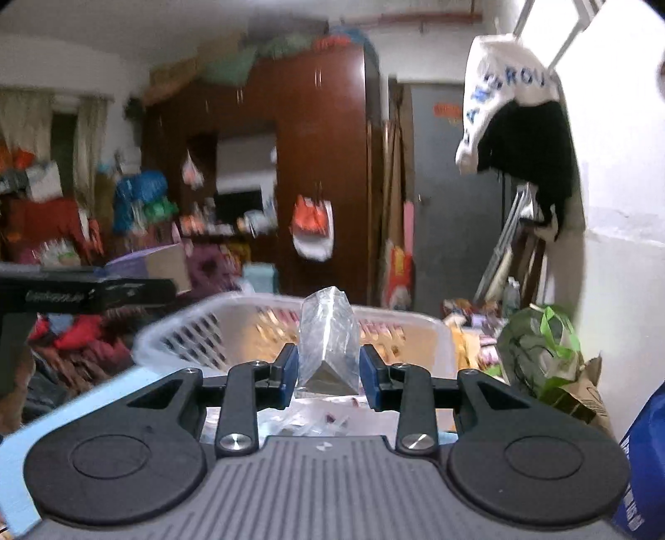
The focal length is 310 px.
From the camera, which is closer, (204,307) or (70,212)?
(204,307)

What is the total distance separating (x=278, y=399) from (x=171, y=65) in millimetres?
4014

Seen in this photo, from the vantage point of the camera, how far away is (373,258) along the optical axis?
2455mm

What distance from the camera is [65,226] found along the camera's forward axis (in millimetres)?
2223

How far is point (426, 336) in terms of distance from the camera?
0.33 meters

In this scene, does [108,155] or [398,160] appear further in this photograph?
[108,155]

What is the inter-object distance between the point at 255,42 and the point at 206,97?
74.4 cm

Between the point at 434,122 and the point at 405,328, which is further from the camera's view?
the point at 434,122

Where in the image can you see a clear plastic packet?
[328,345]

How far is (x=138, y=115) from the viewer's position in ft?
9.82

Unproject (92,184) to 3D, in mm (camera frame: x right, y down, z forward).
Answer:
(-2809, -1104, 2753)

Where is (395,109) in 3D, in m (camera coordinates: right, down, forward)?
(0.607, -1.545, 2.502)

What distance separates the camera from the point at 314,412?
18.2cm

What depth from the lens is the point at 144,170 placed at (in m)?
3.05

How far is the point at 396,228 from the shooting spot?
256.2 cm

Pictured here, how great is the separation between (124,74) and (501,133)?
4.28 m

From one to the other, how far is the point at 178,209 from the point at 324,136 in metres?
1.73

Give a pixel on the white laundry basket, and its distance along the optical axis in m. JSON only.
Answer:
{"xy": [166, 337], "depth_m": 0.286}

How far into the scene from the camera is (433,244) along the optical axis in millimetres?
2480
